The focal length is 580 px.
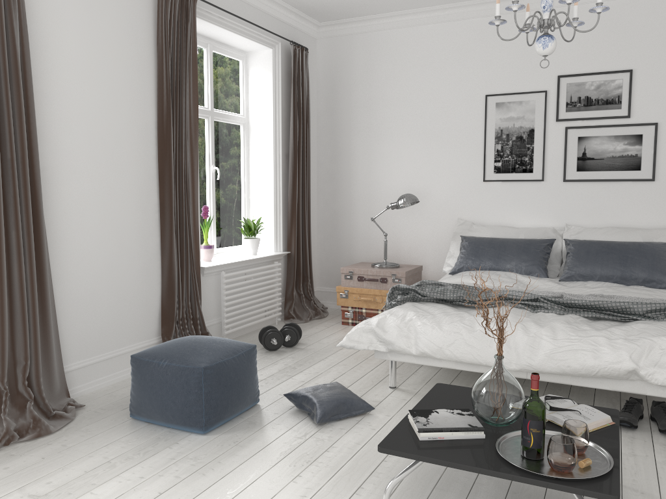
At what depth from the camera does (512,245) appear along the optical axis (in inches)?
194

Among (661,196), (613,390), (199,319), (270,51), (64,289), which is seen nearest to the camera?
(613,390)

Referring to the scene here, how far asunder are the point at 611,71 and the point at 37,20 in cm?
439

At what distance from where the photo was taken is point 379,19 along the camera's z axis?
579cm

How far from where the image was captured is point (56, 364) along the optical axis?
3314 mm

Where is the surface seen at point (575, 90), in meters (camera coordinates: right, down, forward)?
(2.14, -1.40, 5.08)

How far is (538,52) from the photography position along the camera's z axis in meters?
3.00

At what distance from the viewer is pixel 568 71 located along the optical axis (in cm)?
510

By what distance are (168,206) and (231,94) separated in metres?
1.77

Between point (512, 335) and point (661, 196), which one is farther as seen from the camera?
point (661, 196)

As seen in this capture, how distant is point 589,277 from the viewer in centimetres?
453

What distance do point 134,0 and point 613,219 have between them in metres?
4.20

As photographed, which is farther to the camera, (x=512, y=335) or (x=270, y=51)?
(x=270, y=51)

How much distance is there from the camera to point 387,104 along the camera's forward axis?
5.86m

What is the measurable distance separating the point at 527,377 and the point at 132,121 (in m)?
2.98

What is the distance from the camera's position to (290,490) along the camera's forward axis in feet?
7.99

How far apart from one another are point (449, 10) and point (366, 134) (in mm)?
1407

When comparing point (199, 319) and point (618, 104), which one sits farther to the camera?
point (618, 104)

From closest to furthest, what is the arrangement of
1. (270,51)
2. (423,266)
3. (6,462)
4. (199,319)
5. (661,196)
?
1. (6,462)
2. (199,319)
3. (661,196)
4. (270,51)
5. (423,266)

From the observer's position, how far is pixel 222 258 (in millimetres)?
5110

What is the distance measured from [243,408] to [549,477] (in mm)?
1805

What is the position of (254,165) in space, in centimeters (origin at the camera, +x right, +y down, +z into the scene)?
(-77, -83, 565)

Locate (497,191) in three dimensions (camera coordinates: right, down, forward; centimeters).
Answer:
(155, -55, 546)
